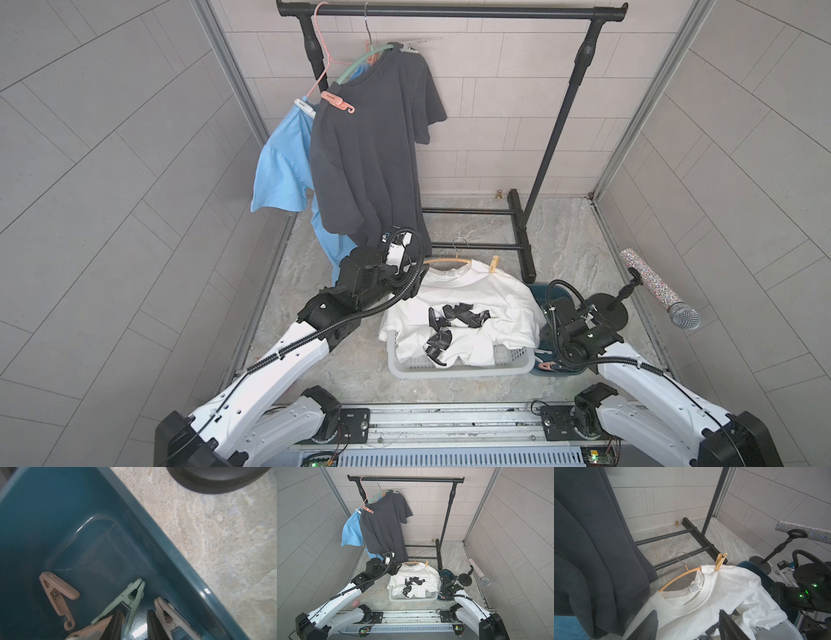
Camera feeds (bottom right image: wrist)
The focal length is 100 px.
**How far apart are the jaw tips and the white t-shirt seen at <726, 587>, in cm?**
21.6

